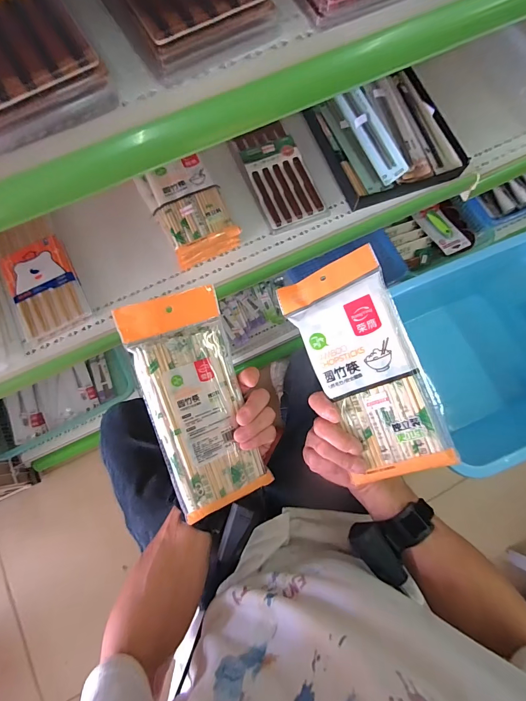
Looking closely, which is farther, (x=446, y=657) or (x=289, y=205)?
(x=289, y=205)

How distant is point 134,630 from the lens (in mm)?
324

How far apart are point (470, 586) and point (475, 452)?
2.472ft

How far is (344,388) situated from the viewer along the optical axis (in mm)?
379

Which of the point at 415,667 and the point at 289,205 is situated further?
the point at 289,205

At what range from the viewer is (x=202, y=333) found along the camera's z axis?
1.298ft

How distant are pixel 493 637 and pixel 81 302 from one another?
0.688 metres

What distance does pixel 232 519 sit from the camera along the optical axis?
1.269 feet

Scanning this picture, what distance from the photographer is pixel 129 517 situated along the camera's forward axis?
50.3cm

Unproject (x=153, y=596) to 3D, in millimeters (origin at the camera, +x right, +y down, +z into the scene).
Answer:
(-120, 267, 343)

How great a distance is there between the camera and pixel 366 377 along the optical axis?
372 millimetres

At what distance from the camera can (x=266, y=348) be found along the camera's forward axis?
3.171ft

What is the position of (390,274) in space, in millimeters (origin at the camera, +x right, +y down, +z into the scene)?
(340, -201, 918)

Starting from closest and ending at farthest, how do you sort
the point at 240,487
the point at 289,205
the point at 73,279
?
1. the point at 240,487
2. the point at 73,279
3. the point at 289,205

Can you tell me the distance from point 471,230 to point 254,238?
2.454 ft

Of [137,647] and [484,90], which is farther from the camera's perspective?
[484,90]

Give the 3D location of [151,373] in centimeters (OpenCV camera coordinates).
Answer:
(-12.4, 2.7, 36.3)

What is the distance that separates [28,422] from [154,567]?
73.0 centimetres

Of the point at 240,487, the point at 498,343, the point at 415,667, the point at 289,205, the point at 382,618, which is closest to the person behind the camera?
the point at 415,667

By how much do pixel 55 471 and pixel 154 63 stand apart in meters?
1.143

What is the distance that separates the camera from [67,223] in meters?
0.610

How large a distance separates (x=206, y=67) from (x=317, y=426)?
14.08 inches

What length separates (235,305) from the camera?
0.988m
